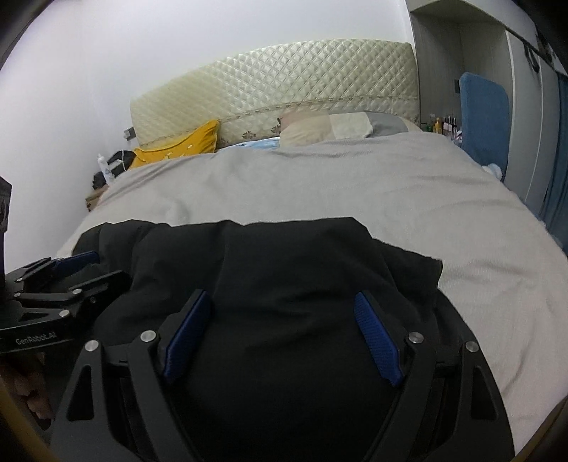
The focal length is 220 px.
Prompt: what depth is the spot at (137, 182) at
Report lengths in cm.
Response: Approximately 85.1 cm.

Prompt: What's the z-distance of the spot at (309, 291) from the camera in cm?
Response: Approximately 11.3 cm.

Prompt: How far back from the lens is the spot at (307, 165) in cm?
Response: Approximately 63.2 cm.

Prompt: Tell me the distance from the viewpoint to the spot at (386, 83). Report lengths in cm.
Response: Approximately 83.9 cm.

Prompt: What's the camera depth reading for the spot at (241, 144) in cm?
Response: Approximately 99.3 cm.

Prompt: What's the distance to the spot at (162, 74) from the camera position in cm?
Response: Approximately 93.1 cm.

Prompt: Please report the distance between the lens and the spot at (377, 109). Report lengths in cm.
Response: Approximately 93.7 cm.

